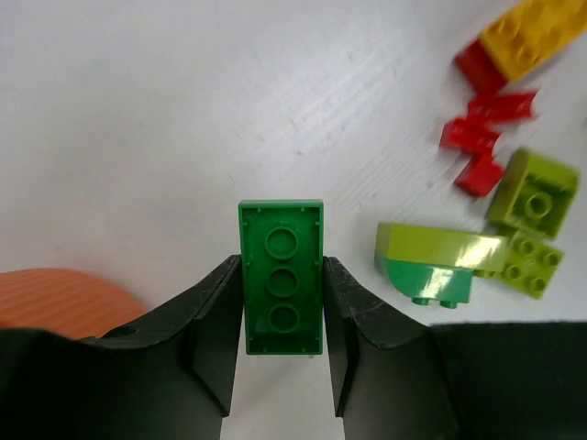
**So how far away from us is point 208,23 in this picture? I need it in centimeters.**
22

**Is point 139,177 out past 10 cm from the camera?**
Yes

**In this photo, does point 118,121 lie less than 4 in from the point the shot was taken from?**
No

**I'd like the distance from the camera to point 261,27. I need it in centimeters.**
22

